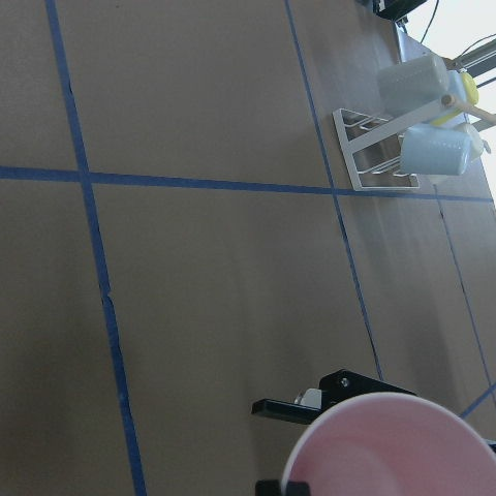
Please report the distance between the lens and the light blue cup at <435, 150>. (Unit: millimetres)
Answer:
~668 millimetres
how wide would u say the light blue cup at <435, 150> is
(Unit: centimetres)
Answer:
~6.5 centimetres
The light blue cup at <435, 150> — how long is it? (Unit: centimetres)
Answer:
~9.3 centimetres
